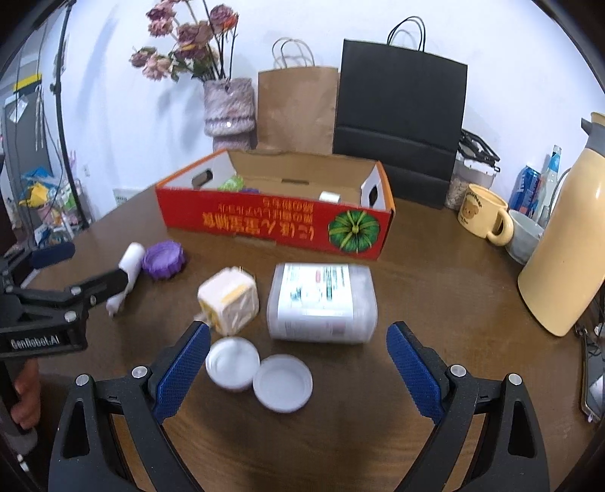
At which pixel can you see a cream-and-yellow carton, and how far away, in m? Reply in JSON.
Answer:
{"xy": [230, 301], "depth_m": 0.170}

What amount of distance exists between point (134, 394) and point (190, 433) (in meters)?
0.109

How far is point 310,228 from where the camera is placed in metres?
0.267

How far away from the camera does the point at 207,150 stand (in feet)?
2.123

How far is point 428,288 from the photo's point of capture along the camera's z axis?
0.240 meters

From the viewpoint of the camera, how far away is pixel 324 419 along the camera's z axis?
13.5 centimetres

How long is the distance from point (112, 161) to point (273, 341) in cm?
124.6

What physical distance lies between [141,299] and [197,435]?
16.0cm

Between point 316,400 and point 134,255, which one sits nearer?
point 316,400

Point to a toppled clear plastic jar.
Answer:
(322, 303)

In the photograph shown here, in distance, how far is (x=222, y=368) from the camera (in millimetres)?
148

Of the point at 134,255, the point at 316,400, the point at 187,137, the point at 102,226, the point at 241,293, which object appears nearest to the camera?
the point at 316,400

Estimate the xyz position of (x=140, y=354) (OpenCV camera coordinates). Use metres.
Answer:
(-0.144, 0.089, 0.160)

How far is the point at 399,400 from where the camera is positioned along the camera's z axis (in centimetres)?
14.3

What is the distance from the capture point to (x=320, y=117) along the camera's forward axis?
1.445ft

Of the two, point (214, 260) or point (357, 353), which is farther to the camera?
point (214, 260)

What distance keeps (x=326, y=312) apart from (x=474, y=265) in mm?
270

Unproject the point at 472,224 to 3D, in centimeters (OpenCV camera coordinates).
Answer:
(32.5, -6.1, 34.3)

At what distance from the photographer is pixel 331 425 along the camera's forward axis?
5.14 inches
